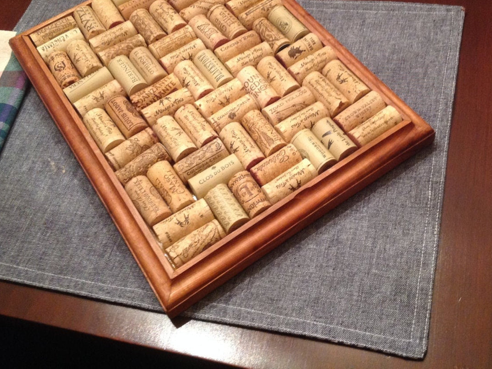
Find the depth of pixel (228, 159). 26.2 in
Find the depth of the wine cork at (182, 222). 25.1 in
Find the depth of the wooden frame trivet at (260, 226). 24.9 in
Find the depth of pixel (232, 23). 29.4 in
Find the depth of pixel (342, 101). 26.9 in
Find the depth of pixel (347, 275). 24.8 in
